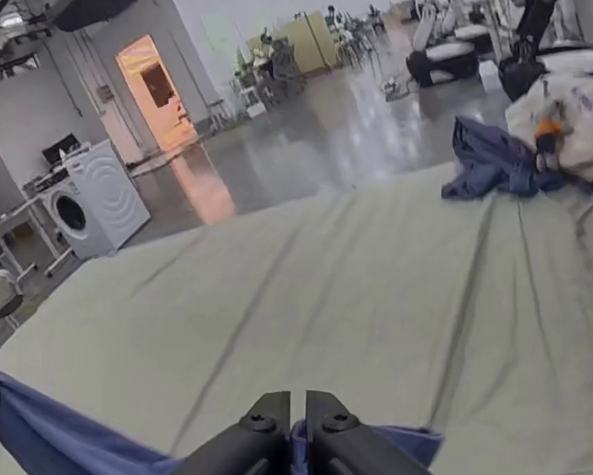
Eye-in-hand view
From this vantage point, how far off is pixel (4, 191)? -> 20.0 feet
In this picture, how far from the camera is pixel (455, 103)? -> 9.8 feet
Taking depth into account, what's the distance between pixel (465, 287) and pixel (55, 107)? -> 27.9 feet
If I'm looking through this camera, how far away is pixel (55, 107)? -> 22.2 feet
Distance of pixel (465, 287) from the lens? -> 1.8 feet
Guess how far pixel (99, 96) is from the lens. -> 23.1 feet
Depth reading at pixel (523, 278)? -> 1.7 feet
